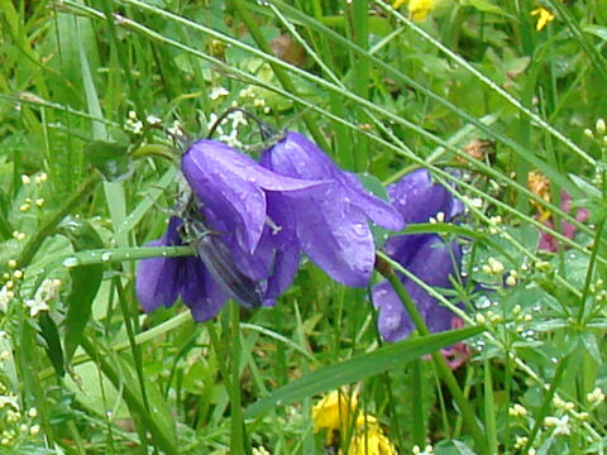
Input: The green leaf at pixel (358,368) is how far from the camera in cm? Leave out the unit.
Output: 31.8
